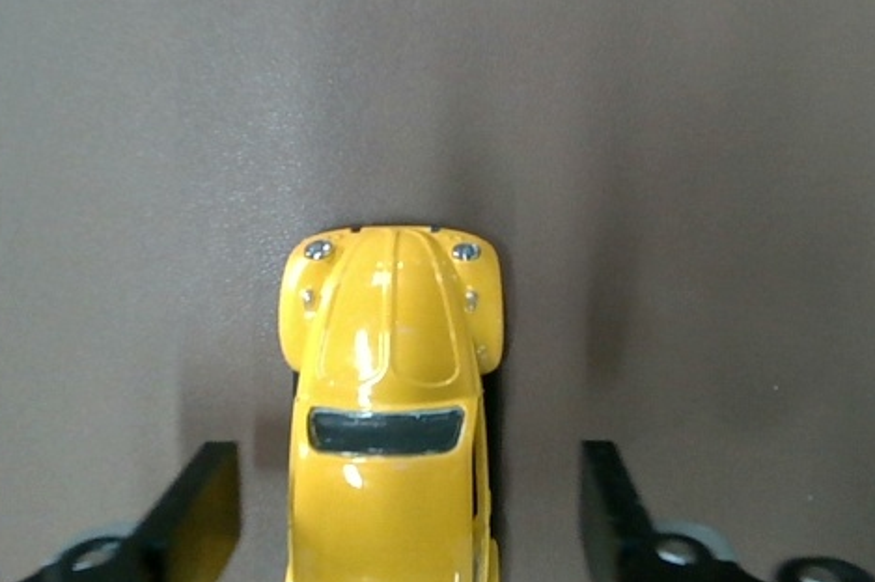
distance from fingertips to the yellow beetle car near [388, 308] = 4.9 cm
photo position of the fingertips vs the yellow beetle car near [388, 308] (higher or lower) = lower
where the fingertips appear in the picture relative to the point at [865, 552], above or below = above
